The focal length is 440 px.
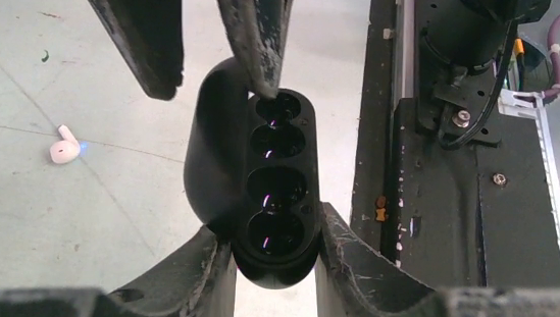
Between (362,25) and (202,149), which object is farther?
(362,25)

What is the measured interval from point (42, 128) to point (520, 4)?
1.106 feet

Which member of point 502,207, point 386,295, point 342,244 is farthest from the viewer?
point 502,207

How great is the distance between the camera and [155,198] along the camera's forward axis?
294mm

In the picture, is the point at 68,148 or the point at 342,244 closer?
the point at 342,244

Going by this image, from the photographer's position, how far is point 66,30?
1.179 feet

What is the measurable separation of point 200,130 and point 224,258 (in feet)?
0.125

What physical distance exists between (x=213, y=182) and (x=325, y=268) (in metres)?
0.038

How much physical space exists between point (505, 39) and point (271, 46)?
0.988 feet

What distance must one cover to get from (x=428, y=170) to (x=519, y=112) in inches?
4.42

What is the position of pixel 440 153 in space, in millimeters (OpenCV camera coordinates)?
(125, -4, 338)

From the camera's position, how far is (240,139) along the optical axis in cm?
12.4

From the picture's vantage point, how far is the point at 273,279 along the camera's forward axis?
11.6 centimetres

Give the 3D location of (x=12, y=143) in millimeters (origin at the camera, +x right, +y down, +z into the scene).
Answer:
(-183, -10, 301)

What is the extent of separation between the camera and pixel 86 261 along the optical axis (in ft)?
0.876

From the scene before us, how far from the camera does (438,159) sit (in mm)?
335

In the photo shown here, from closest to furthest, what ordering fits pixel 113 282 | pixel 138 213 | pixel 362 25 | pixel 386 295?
1. pixel 386 295
2. pixel 113 282
3. pixel 138 213
4. pixel 362 25

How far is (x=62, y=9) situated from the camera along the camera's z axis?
14.57 inches

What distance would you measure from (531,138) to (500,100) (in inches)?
1.63

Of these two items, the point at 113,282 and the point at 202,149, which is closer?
the point at 202,149

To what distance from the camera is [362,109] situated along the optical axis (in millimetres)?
371

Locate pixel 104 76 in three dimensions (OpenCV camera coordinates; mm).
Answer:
(-135, -63, 339)

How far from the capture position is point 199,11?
1.278ft
